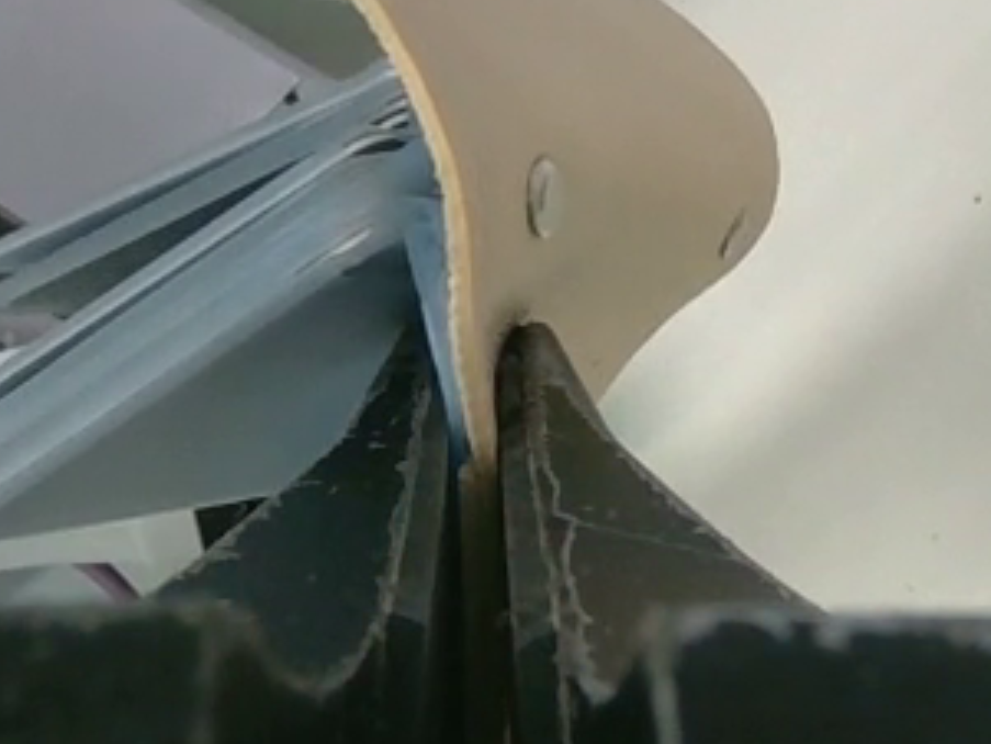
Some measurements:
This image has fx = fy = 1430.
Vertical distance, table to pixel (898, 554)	0.0 cm
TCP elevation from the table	26.7 cm
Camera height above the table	36.4 cm
